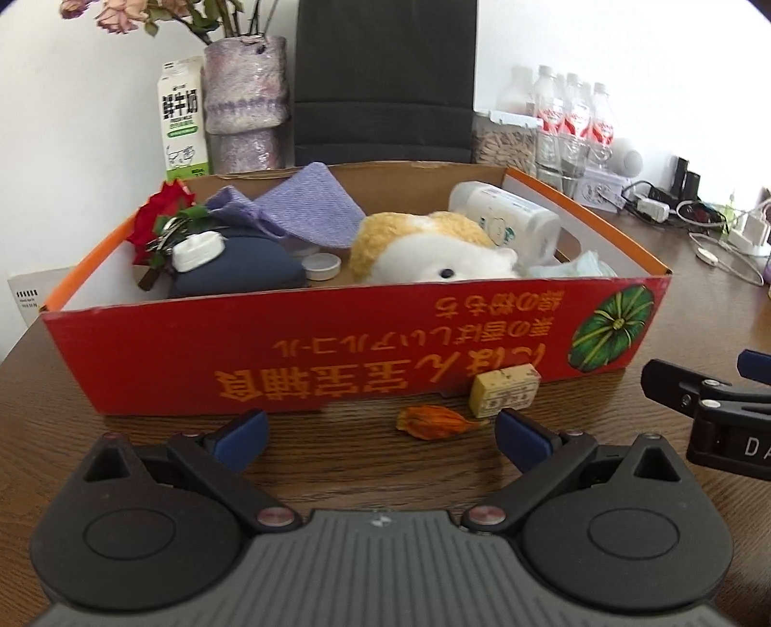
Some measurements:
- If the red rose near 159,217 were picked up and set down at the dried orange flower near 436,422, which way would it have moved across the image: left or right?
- Right
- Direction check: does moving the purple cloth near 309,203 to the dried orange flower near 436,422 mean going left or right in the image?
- Right
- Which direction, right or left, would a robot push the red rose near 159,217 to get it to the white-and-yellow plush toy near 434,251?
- Right
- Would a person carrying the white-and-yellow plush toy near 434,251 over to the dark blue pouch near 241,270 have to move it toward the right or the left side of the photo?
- Left
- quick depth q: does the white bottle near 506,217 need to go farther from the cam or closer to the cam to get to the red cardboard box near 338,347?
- Closer
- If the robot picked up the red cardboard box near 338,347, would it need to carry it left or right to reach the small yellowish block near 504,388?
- Right
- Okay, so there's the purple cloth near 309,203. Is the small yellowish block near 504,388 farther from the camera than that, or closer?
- Closer
